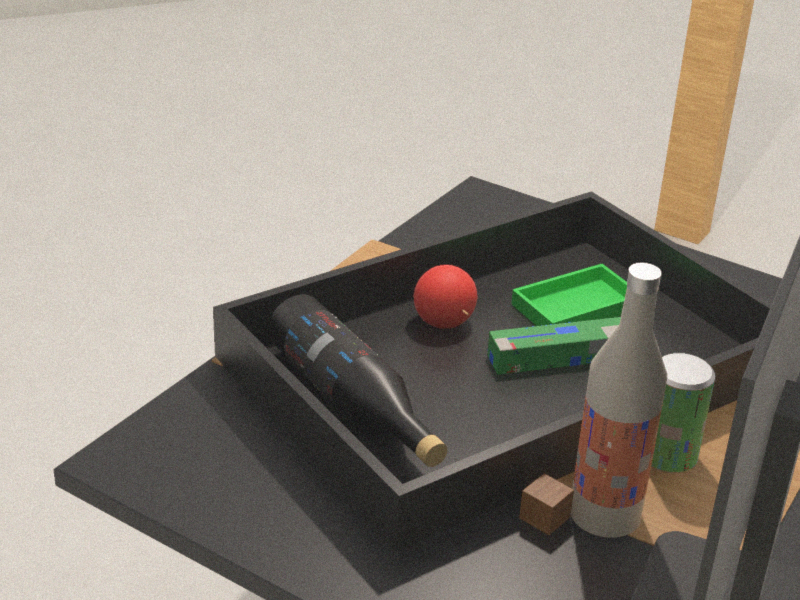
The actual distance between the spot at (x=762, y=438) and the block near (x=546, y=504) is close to 0.35 m.
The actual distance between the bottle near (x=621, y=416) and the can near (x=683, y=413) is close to 0.15 m.
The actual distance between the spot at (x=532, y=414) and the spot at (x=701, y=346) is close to 0.28 m.
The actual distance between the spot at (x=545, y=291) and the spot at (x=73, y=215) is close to 1.76 m.
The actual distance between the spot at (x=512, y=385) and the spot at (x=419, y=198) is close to 1.79 m.
